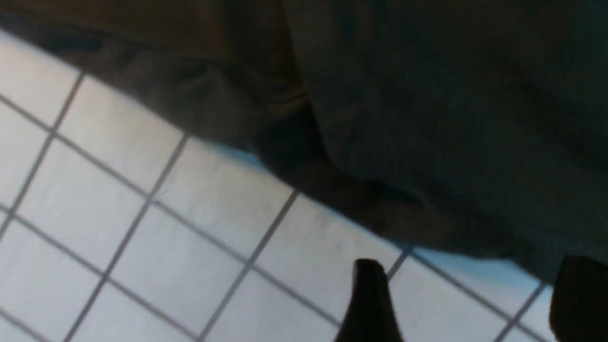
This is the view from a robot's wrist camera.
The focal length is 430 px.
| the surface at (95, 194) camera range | 0.191 m |
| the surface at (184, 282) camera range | 0.192 m |
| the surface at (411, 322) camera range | 0.185 m |
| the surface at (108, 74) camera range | 0.181 m |
